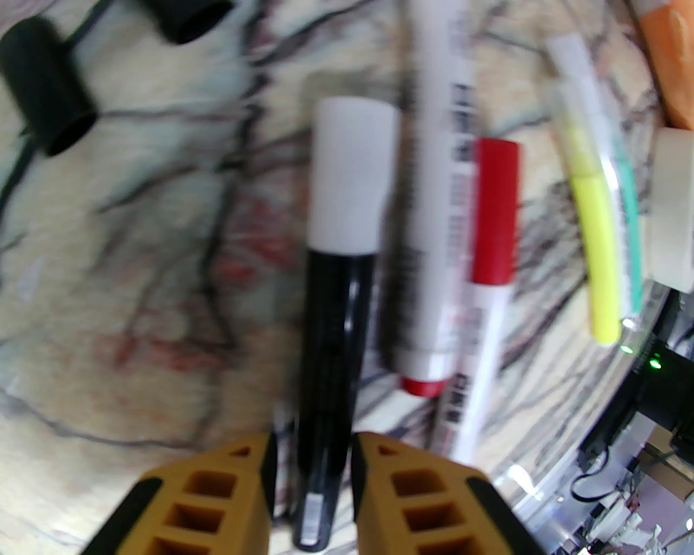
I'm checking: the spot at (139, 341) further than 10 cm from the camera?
no
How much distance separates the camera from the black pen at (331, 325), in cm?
roughly 7.5 cm
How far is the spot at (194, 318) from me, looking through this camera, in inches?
roughly 3.1 in
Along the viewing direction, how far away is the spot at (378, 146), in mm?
roughly 68 mm
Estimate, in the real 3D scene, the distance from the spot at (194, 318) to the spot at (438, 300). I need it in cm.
roughly 5.6 cm
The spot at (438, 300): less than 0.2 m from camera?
yes
